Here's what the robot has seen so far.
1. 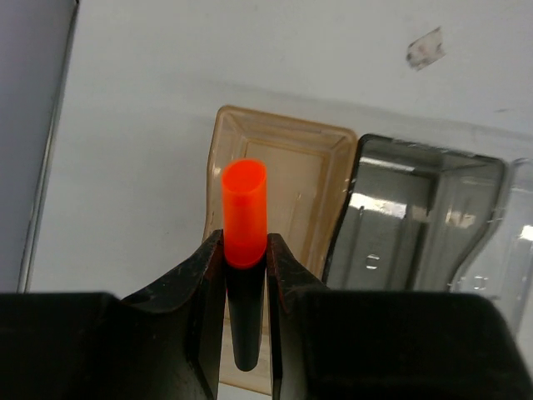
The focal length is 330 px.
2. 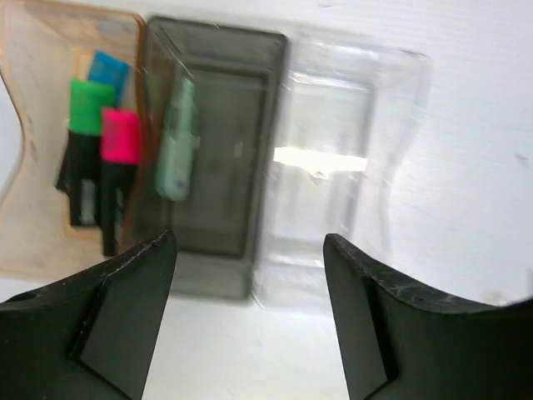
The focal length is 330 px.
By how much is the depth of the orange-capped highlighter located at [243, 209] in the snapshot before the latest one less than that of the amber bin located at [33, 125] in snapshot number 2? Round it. 0.14 m
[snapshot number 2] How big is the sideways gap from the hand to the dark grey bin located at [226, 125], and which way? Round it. Left by 0.02 m
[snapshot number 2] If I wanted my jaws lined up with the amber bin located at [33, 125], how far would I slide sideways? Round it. Left by 0.17 m
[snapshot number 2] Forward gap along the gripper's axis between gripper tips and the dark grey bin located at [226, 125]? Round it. 0.12 m
